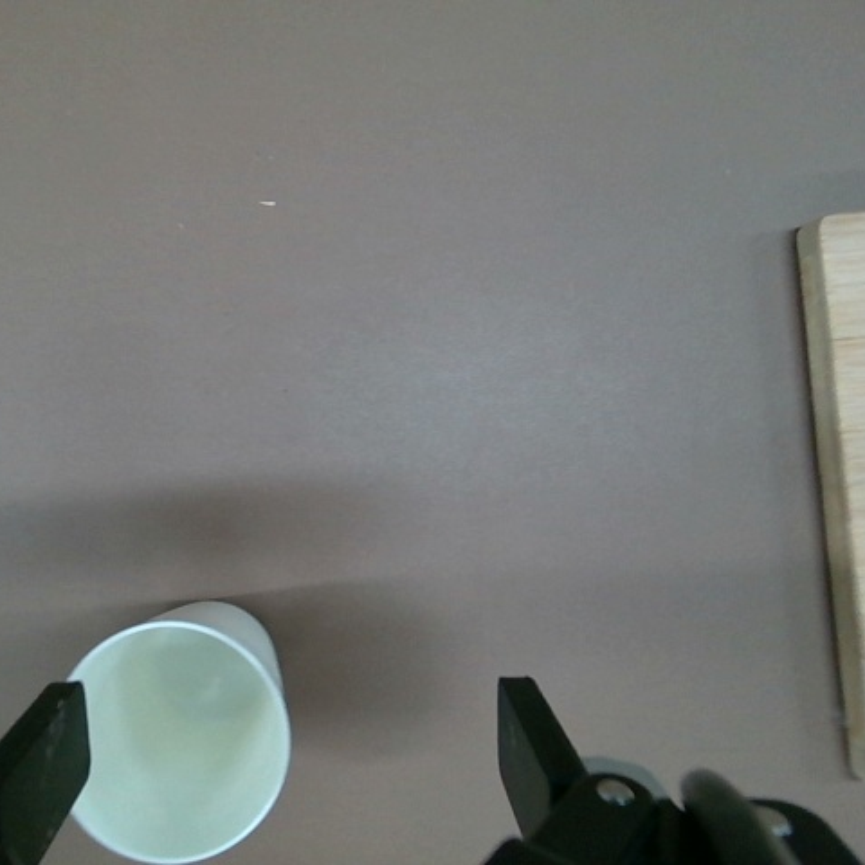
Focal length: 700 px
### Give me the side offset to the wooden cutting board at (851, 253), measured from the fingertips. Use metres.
Right by 0.225 metres

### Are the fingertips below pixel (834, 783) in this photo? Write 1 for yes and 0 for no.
0

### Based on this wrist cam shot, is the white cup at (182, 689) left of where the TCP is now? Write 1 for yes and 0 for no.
1

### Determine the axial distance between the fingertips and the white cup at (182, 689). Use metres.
0.128 metres

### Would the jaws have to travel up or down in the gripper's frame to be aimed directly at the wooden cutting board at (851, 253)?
Up

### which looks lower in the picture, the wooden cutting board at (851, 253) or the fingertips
The fingertips

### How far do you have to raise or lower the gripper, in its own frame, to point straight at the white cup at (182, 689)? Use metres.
Down by 0.064 metres

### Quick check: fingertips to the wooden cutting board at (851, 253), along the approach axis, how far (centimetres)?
13.5 centimetres

